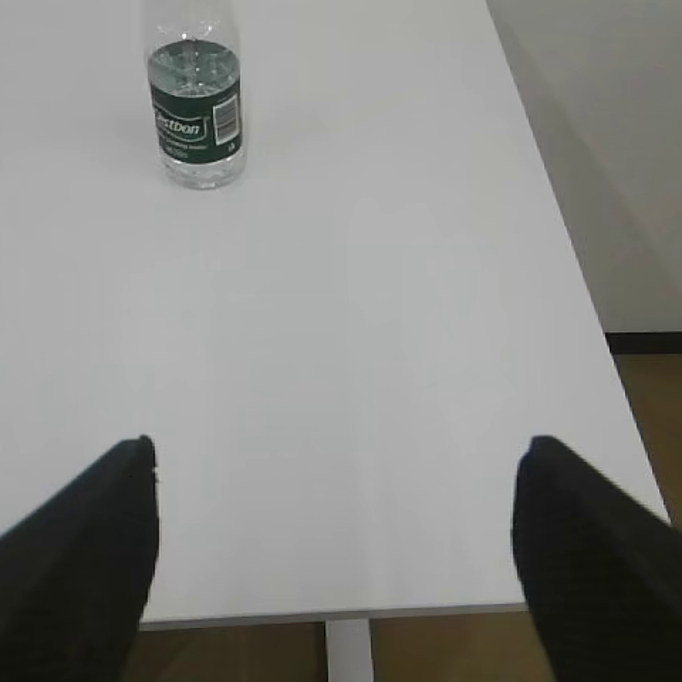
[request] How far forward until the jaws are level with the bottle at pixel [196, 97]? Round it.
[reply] Close to 33cm.
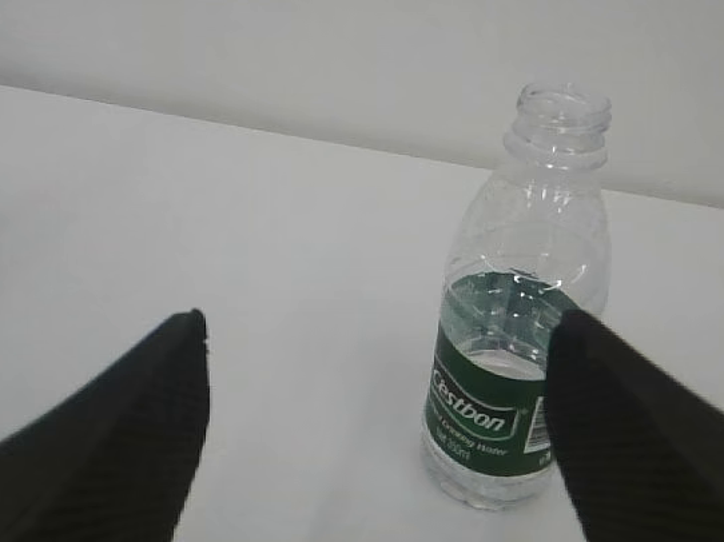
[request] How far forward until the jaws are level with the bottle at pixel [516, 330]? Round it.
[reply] Close to 8cm.
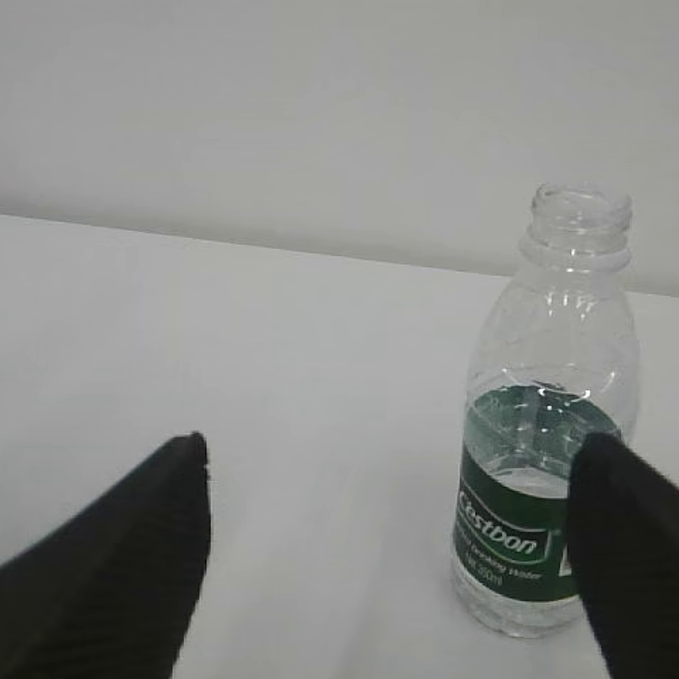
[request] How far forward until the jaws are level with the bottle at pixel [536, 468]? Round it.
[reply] Close to 8cm.
